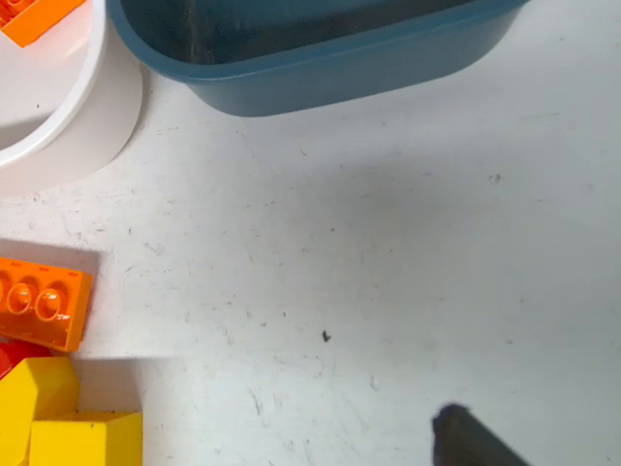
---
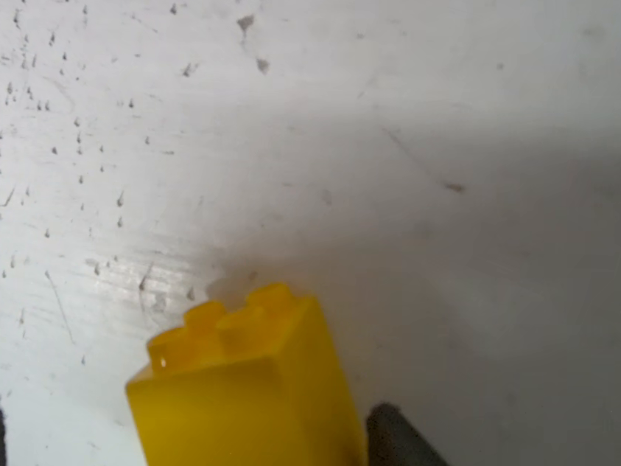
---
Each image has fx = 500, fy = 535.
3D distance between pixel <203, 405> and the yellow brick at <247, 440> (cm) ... 0.9
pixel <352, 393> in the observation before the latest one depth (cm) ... 20.2
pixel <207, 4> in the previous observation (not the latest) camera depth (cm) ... 23.1
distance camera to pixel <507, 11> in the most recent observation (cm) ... 9.7
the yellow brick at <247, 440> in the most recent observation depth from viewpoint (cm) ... 8.8
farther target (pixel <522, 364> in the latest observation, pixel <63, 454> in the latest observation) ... pixel <63, 454> in the latest observation
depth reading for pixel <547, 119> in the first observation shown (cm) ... 21.1
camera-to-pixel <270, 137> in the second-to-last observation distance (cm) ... 22.2
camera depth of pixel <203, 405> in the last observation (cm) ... 8.9
